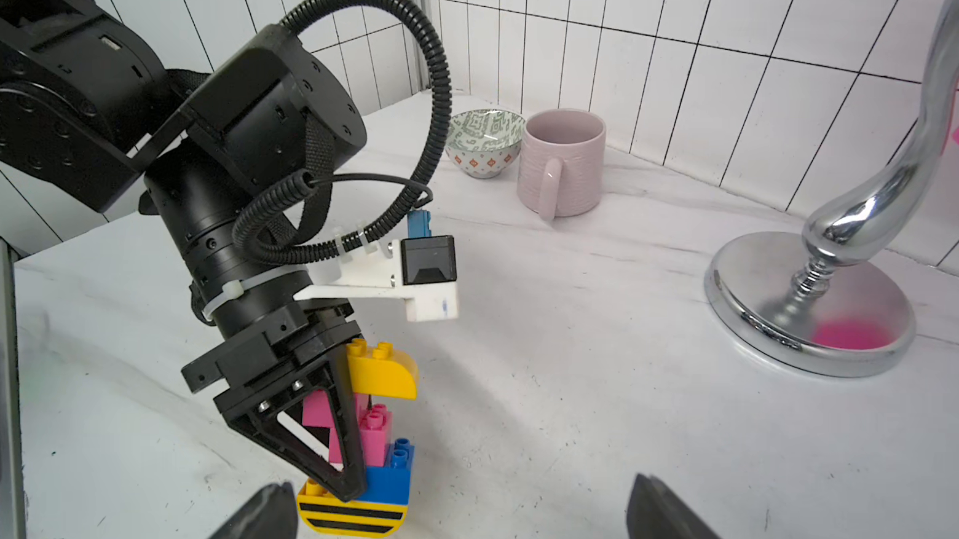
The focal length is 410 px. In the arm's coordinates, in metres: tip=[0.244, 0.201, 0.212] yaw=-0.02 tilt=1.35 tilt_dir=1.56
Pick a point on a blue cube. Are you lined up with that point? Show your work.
Blue cube: pixel (390, 477)
Where the gripper would land if it went straight down: below the image
Error right in the image ≈ -0.047 m
Error up in the image ≈ 0.075 m
Image right, in the arm's axes = (cos(yaw), sin(yaw)) = (cos(-0.02), sin(-0.02)) = (1.000, -0.020)
Image up, in the arm's axes = (-sin(yaw), cos(yaw)) = (0.020, 1.000)
Move = error right * image right + error up * image up = -0.047 * (1.000, -0.020) + 0.075 * (0.020, 1.000) = (-0.045, 0.076) m
New position = tip + move = (0.244, 0.201) + (-0.045, 0.076) = (0.199, 0.277) m
Length of the move = sqrt((-0.045)^2 + 0.076^2) = 0.088 m
Lined up (within 0.02 m)? 0.088 >= 0.02, so no
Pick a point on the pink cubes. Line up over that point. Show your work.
Pink cubes: pixel (374, 421)
Where the gripper would land if it went straight down: below the image
Error right in the image ≈ -0.055 m
Error up in the image ≈ 0.093 m
Image right, in the arm's axes = (cos(yaw), sin(yaw)) = (cos(-0.02), sin(-0.02)) = (1.000, -0.020)
Image up, in the arm's axes = (-sin(yaw), cos(yaw)) = (0.020, 1.000)
Move = error right * image right + error up * image up = -0.055 * (1.000, -0.020) + 0.093 * (0.020, 1.000) = (-0.053, 0.094) m
New position = tip + move = (0.244, 0.201) + (-0.053, 0.094) = (0.191, 0.295) m
Length of the move = sqrt((-0.053)^2 + 0.094^2) = 0.108 m
Lined up already (within 0.02 m)? 0.108 >= 0.02, so no
